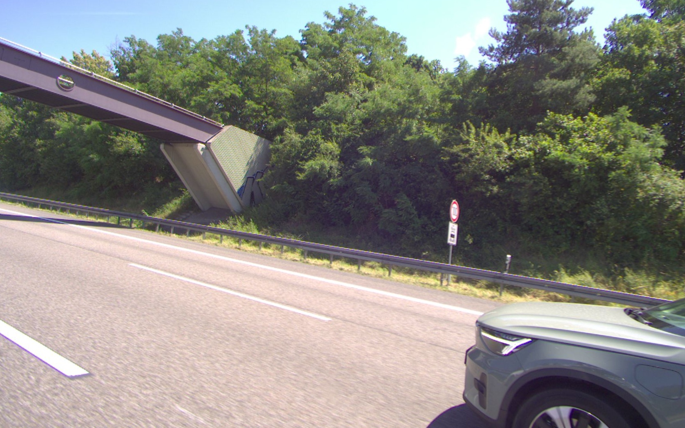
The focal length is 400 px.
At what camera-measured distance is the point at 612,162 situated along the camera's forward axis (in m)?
15.6

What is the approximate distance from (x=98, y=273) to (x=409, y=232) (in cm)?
1267

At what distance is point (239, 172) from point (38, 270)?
18.6m

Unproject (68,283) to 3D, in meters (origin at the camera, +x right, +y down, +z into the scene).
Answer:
(-4.68, 1.14, 7.09)

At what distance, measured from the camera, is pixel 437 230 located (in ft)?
59.0

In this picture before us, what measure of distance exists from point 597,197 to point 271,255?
44.0 ft

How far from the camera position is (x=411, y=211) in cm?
1867

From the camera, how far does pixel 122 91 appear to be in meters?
20.3

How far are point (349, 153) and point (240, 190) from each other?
25.6 feet

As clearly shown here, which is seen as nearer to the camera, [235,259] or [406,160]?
[235,259]

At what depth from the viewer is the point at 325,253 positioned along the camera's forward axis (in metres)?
16.0

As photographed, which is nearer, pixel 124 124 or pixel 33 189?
pixel 124 124

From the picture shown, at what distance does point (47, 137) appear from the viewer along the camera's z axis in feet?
138

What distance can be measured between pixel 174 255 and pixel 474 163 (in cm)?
1239

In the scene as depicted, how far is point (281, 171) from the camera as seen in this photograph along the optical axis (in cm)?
2482

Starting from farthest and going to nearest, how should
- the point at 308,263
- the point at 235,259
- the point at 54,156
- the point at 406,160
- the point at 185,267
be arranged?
the point at 54,156, the point at 406,160, the point at 308,263, the point at 235,259, the point at 185,267

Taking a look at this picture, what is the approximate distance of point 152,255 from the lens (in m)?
12.5

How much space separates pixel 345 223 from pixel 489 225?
7557 mm

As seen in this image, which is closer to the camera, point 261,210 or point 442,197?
point 442,197

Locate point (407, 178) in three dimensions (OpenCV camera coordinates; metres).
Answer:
(3.27, -1.73, 20.30)

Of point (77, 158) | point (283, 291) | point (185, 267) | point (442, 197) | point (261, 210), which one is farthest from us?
point (77, 158)

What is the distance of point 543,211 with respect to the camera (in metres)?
16.1

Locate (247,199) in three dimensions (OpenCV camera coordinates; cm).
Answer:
(-617, -88, 2672)
